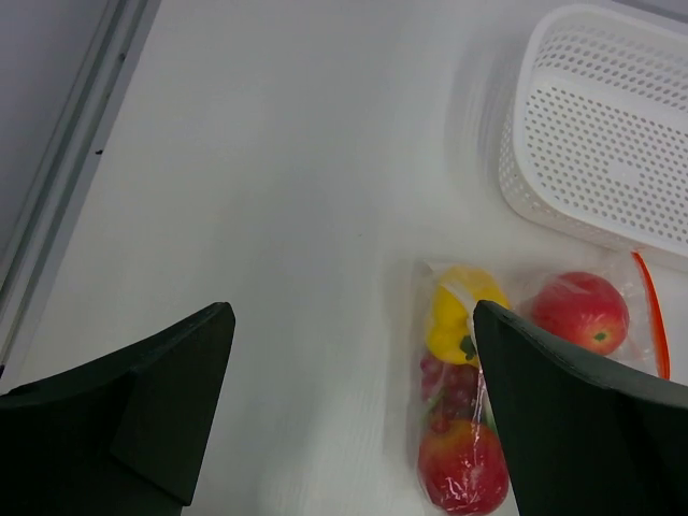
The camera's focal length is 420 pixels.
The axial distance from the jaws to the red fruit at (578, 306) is 126 mm.
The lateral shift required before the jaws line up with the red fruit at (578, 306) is 201 mm to the right.
